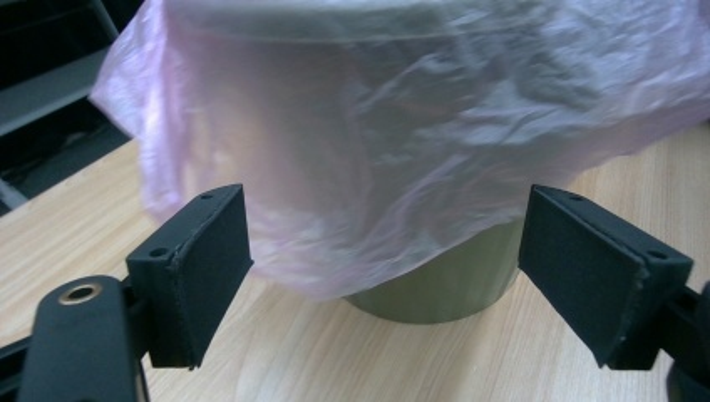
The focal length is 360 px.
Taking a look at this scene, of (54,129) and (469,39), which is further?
(54,129)

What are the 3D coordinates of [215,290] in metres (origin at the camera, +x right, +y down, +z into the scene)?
(-0.032, 0.020, 0.082)

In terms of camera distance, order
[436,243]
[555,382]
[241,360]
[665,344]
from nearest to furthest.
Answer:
[665,344] → [436,243] → [555,382] → [241,360]

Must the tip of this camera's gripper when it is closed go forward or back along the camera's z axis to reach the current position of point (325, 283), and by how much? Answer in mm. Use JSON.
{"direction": "forward", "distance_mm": 51}

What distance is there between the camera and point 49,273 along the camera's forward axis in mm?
309

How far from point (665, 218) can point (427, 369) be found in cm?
22.6

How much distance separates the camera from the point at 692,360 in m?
0.063

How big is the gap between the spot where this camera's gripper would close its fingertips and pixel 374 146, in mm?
33

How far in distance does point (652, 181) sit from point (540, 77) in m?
0.273

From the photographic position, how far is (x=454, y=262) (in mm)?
196

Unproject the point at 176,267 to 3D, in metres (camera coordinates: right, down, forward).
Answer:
(-0.033, 0.012, 0.067)

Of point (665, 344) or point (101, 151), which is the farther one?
point (101, 151)

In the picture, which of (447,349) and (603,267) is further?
(447,349)

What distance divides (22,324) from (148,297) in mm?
302

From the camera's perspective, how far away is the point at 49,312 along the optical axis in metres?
0.060

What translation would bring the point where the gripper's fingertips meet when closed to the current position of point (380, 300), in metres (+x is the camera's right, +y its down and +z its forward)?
(0.007, 0.055, 0.116)

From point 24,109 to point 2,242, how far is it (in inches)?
65.16

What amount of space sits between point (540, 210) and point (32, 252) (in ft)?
1.380

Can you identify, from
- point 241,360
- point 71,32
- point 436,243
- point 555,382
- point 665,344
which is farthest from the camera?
point 71,32

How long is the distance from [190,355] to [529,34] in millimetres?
130

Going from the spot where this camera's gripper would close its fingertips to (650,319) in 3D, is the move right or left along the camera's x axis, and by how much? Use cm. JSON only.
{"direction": "right", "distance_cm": 4.7}

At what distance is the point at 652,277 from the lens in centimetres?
6.6

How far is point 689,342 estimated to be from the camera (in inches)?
2.53

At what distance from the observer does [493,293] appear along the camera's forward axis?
0.765 ft

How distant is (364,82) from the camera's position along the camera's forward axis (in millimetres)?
119

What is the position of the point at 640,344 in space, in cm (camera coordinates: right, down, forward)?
(5.7, 2.8, 7.2)

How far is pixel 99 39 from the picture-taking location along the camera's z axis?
173.6 cm
